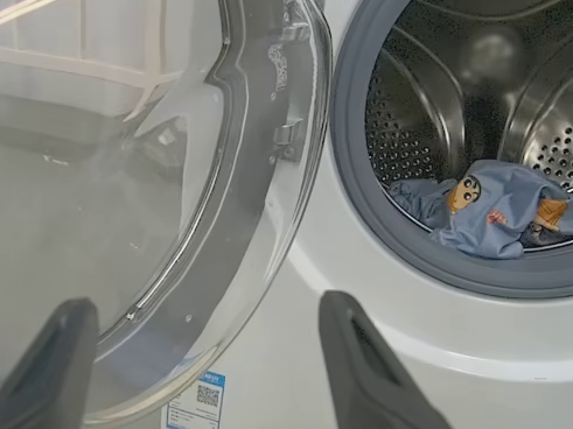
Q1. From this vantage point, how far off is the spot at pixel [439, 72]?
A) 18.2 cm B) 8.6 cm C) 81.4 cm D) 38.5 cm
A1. C)

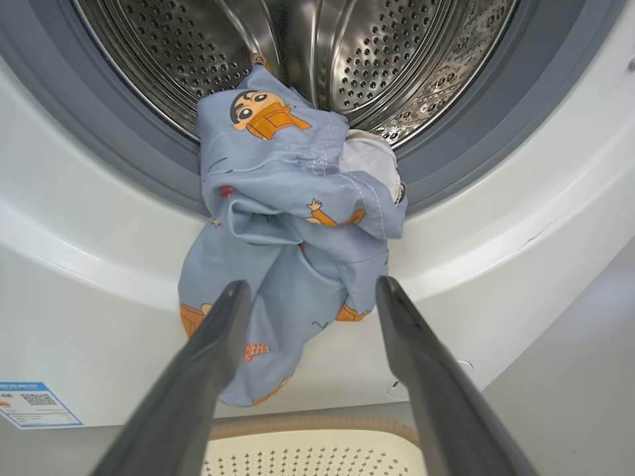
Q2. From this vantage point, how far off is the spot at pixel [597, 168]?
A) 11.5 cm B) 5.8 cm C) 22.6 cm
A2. C)

